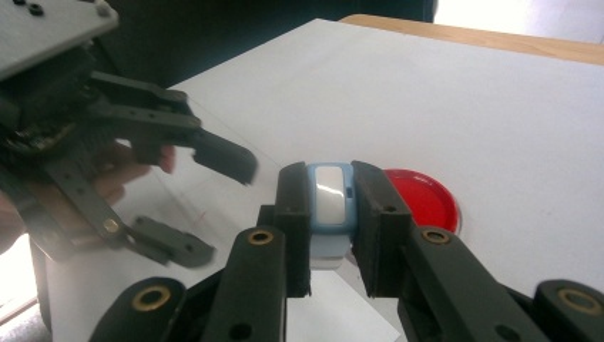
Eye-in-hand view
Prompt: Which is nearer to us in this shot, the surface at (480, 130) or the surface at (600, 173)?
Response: surface at (600, 173)

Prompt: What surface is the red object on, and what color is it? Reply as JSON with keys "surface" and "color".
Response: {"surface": "table", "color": "white"}

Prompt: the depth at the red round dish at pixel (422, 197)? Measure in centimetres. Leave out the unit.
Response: 21.1

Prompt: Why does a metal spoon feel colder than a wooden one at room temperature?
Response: Metal conducts heat away from your hand faster than wood does.

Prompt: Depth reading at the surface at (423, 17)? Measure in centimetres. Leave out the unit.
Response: 128.6

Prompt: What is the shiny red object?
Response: It looks like a shallow dish or plate.

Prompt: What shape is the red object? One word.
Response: Round

